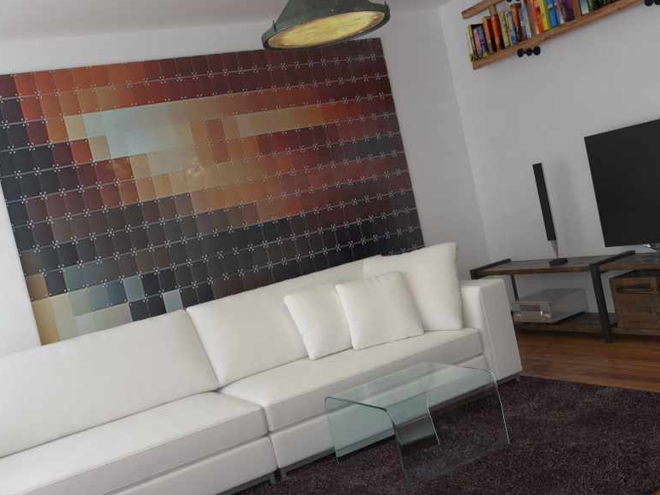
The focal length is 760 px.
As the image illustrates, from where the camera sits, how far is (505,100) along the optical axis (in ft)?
17.9

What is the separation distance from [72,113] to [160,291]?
3.86ft

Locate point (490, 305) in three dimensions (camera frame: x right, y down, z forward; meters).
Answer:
(0.87, 0.31, 4.08)

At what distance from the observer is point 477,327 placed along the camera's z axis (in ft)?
13.4

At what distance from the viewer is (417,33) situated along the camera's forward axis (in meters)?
5.75

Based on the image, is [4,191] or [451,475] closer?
[451,475]

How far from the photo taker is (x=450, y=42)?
19.1ft

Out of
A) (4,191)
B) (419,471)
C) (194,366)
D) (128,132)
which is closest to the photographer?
(419,471)

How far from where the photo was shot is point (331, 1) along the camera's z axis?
311 cm

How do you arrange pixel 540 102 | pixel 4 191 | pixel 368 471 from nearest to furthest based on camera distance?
pixel 368 471
pixel 4 191
pixel 540 102

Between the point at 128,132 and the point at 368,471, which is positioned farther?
the point at 128,132

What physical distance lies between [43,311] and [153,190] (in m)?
0.97

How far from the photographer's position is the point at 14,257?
429 cm

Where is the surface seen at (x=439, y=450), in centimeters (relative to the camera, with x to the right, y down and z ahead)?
(45, 83, 307)

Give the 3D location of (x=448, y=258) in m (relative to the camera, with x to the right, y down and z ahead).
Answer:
(0.67, 0.06, 4.24)

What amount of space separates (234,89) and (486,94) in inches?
74.7

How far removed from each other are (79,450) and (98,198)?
1774mm

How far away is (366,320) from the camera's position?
13.2 feet

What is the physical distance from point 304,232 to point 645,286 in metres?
2.19

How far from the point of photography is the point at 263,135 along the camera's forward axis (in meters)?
5.07

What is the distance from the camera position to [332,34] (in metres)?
3.44

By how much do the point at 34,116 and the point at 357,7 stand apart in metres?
2.24

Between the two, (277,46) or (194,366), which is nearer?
(277,46)
